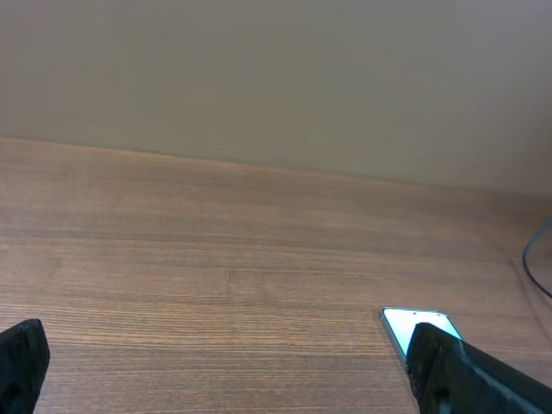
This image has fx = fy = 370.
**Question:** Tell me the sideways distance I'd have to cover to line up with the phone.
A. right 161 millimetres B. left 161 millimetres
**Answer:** A.

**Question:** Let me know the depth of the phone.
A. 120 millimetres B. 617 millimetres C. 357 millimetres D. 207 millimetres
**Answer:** C.

